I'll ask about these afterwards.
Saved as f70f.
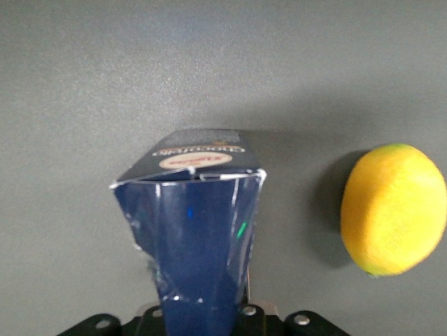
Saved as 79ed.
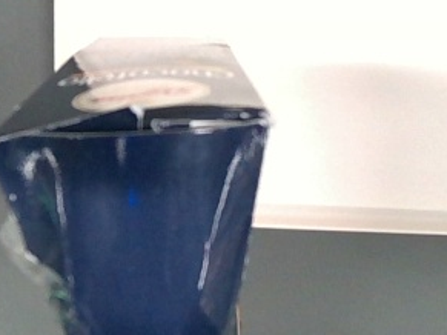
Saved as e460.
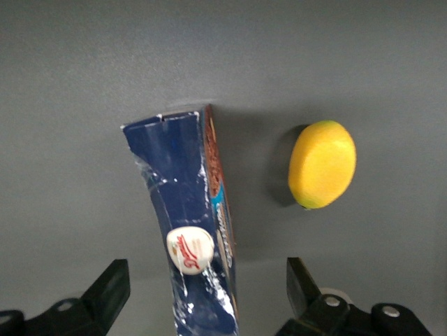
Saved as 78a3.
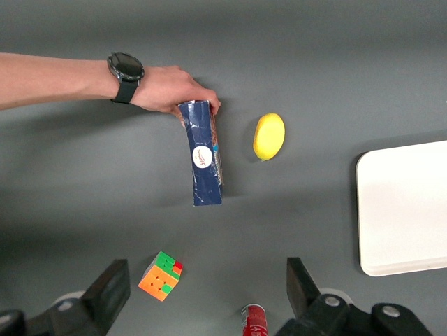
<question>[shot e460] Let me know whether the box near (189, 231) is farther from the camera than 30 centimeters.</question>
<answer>no</answer>
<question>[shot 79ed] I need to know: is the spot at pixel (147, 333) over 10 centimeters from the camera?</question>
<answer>no</answer>
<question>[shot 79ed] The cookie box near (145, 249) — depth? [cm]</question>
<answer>The cookie box near (145, 249) sits about 7.6 centimeters away.</answer>
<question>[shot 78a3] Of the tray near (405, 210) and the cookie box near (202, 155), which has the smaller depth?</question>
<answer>The cookie box is closest.</answer>
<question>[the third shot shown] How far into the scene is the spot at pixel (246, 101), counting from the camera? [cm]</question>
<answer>Roughly 26.1 centimeters from the viewpoint.</answer>
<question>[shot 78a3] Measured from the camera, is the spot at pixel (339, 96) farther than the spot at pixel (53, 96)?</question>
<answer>yes</answer>
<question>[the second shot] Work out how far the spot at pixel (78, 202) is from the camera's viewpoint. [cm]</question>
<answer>Roughly 7.4 centimeters from the viewpoint.</answer>
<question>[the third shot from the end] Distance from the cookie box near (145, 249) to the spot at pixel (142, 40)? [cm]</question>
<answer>approx 24.1 centimeters</answer>
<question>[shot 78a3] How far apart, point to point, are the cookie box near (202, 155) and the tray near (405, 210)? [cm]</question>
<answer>Best guess: 43.1 centimeters.</answer>
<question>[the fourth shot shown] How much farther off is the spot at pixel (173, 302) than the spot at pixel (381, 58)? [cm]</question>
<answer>Depth difference is 8.0 centimeters.</answer>
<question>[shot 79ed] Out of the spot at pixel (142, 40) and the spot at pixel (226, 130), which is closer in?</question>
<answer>Going with the spot at pixel (226, 130).</answer>
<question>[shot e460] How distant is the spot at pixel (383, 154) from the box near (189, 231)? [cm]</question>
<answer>About 23.0 centimeters.</answer>
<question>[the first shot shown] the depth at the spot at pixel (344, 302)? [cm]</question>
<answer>It's about 23.6 centimeters away.</answer>
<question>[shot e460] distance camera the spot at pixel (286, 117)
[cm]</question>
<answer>Maybe 26.5 centimeters.</answer>
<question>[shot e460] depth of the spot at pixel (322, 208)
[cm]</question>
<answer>It's 29.6 centimeters away.</answer>
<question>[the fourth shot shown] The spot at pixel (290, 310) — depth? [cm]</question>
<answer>59.0 centimeters or so.</answer>
